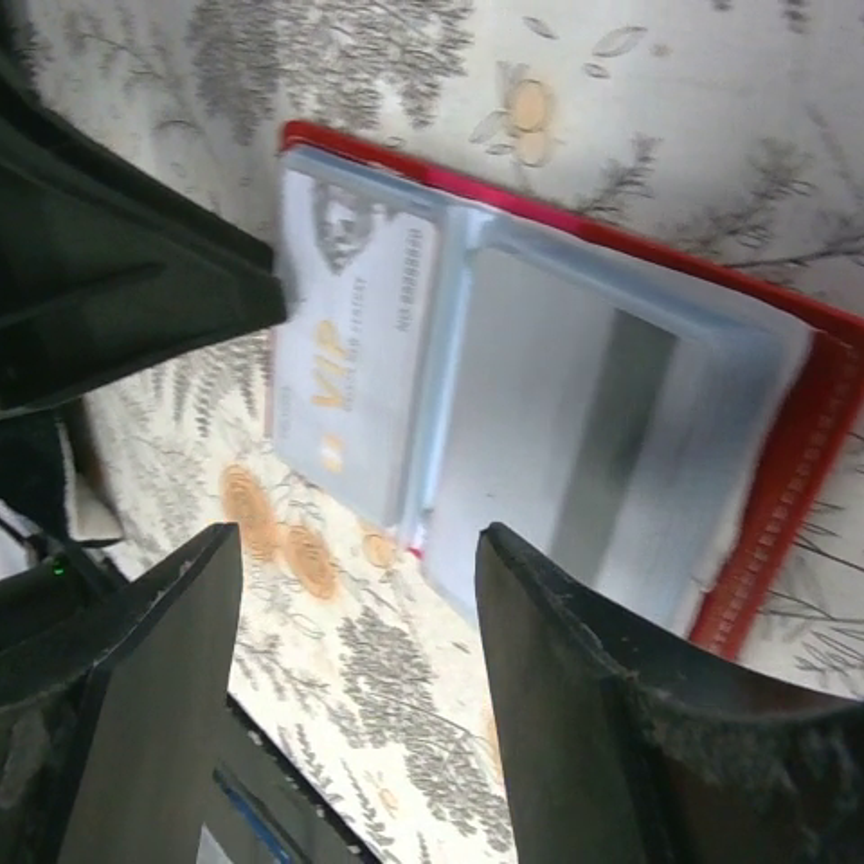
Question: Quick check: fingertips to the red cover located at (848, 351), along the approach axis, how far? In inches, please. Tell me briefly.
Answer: The red cover located at (848, 351) is 0.3 in ahead.

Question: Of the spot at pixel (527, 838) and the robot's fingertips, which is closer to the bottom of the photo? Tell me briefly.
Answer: The spot at pixel (527, 838) is nearer the bottom of the photo than the robot's fingertips.

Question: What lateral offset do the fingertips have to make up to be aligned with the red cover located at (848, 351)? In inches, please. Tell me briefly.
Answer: It comes to 3.1 in to the right.

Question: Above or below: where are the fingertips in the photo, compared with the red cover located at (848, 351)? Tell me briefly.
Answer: In the photo, the fingertips are below the red cover located at (848, 351).

